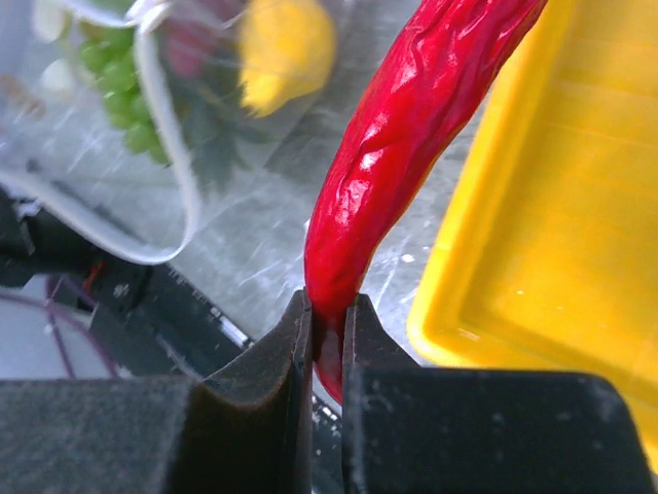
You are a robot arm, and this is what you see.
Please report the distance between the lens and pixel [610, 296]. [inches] 10 inches.
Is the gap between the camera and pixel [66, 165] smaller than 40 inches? Yep.
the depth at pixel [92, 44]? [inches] 11 inches.
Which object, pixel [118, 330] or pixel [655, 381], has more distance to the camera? Pixel [118, 330].
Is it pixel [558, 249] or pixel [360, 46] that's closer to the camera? Pixel [558, 249].
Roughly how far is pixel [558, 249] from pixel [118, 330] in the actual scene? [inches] 17 inches.
